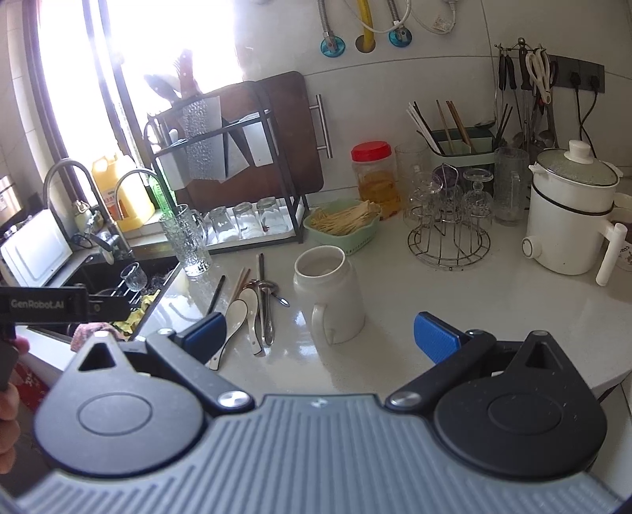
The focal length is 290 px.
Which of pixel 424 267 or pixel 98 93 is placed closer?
pixel 424 267

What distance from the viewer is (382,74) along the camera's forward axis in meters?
0.57

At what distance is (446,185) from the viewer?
1.595ft

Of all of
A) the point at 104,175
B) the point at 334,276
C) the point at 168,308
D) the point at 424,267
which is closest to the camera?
the point at 334,276

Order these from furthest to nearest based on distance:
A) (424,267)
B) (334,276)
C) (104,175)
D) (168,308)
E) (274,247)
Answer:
(104,175), (274,247), (168,308), (424,267), (334,276)

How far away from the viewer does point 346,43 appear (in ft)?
1.78

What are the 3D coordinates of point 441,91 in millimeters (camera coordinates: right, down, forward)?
(280, -353, 573)

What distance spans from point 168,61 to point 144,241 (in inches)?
25.41

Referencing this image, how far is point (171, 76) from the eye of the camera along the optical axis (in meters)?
0.48

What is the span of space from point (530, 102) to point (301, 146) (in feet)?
1.77

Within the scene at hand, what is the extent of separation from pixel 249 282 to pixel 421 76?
0.59 meters

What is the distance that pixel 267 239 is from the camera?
668 millimetres

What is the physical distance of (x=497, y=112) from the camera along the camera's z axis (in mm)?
567

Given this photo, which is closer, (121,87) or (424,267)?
(424,267)

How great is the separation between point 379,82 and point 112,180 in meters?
0.88

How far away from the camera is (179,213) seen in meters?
0.64

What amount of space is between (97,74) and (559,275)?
1.42 metres

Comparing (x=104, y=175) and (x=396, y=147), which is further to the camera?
(x=104, y=175)

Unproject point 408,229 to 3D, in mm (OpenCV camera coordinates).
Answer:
(188, -31, 606)

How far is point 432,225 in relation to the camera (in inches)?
22.72

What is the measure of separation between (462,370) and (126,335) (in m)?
0.80

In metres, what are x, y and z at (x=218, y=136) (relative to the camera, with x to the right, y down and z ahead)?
(-0.209, -0.219, 0.544)

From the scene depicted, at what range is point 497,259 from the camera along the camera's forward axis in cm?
46.1
